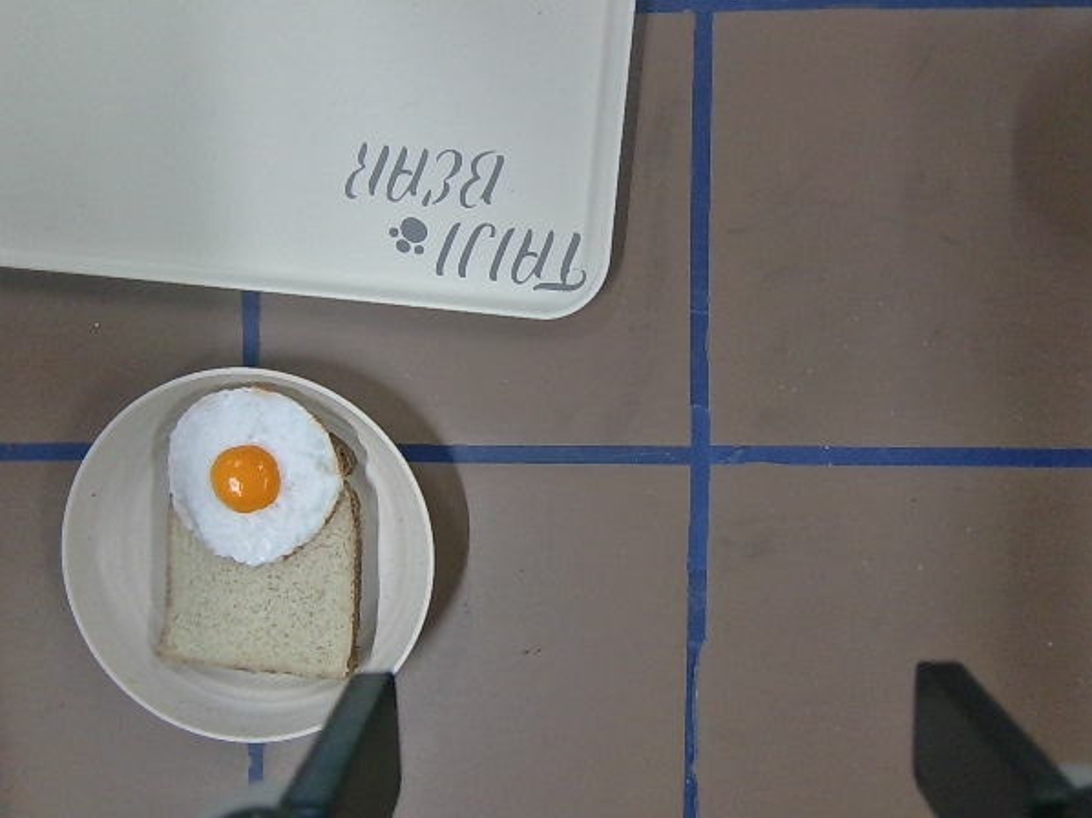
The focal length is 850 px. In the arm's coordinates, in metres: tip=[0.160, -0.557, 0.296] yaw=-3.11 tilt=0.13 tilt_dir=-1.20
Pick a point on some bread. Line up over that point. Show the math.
Bread: at (282, 616)
Spot straight below the gripper: (638, 493)
Error right in the image ≈ -0.192 m
Error up in the image ≈ -0.060 m
Image right, in the arm's axes = (cos(yaw), sin(yaw)) = (cos(-3.11), sin(-3.11)) = (-1.000, -0.032)
Image up, in the arm's axes = (-sin(yaw), cos(yaw)) = (0.032, -1.000)
Move = error right × image right + error up × image up = -0.192 × (-1.000, -0.032) + (-0.060) × (0.032, -1.000) = (0.190, 0.066) m
Goal = tip + move = (0.160, -0.557) + (0.190, 0.066) = (0.350, -0.491) m
Length of the move = √(0.190² + 0.066²) = 0.201 m
Lined up before moving (within 0.02 m)? 0.201 ≥ 0.02, so no
